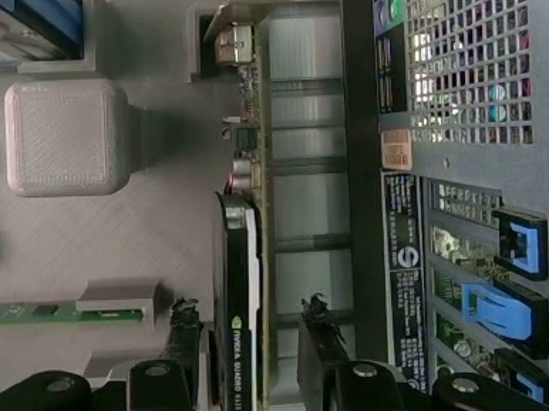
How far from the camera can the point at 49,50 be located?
20.9 cm

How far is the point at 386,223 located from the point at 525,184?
0.406 feet

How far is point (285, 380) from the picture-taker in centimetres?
30.0

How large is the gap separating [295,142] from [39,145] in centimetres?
16.8

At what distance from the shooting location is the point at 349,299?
29.6cm

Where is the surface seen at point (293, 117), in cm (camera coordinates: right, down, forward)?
(0.9, -4.5, 28.3)

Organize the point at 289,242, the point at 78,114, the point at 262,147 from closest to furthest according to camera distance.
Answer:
the point at 78,114 → the point at 262,147 → the point at 289,242

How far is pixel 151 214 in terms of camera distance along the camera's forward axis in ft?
0.906

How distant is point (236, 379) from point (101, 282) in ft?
0.322

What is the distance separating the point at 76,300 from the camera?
27.5 cm

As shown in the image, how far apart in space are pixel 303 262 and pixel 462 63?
0.140m

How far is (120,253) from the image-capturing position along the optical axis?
0.908 ft

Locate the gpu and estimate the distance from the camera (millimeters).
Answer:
[242,280], 205 millimeters

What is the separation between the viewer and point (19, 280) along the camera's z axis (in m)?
0.272

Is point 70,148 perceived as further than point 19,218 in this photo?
No

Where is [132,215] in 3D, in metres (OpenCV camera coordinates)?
(-0.070, 0.005, 0.275)

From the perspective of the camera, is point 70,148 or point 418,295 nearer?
point 70,148

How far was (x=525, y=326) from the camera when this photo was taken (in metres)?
0.153
